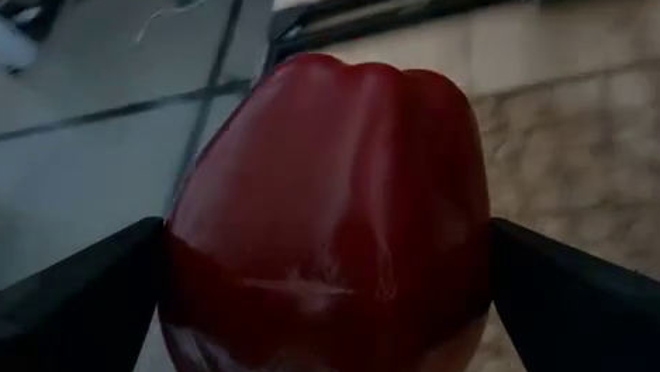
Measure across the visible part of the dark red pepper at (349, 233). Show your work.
Real span: about 6.8 cm
Opposite edges: (165, 233), (489, 233)
Span in the image = 489 - 165 = 324 px
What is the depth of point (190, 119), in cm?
209.9
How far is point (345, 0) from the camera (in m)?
0.599
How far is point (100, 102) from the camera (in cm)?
257.1
